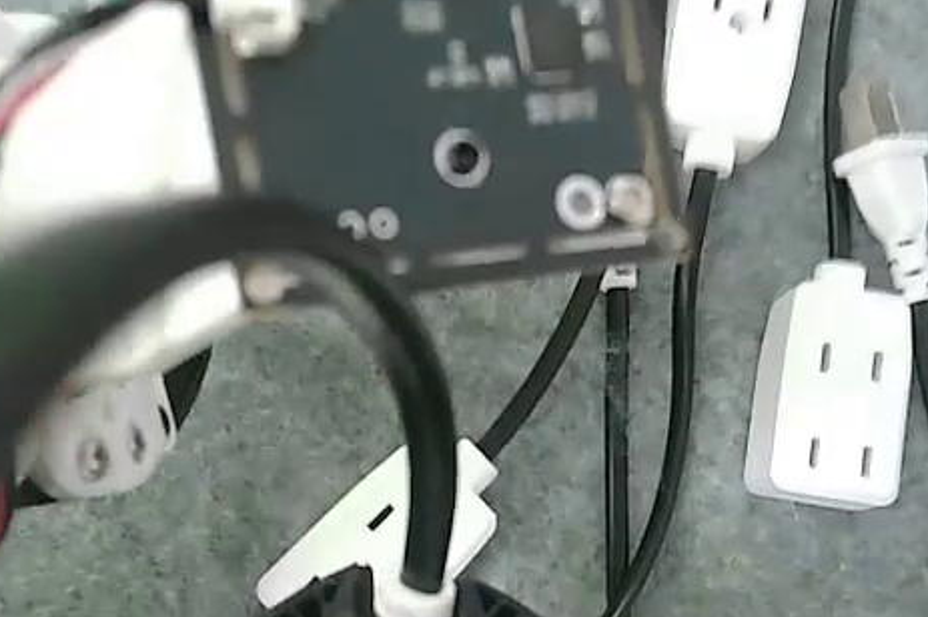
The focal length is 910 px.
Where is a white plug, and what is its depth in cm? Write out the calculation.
Pixel: (834, 373)
Edges: (818, 504), (848, 263)
Span in the image = sqrt((848 - 818)**2 + (504 - 263)**2) = 243 px
Real span ~ 6.0 cm
Distance = focal length * real span / span in the image = 910 * 6.0 / 243 = 22.5 cm
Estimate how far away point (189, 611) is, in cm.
21.7
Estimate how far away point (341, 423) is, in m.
0.229
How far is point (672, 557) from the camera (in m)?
0.228
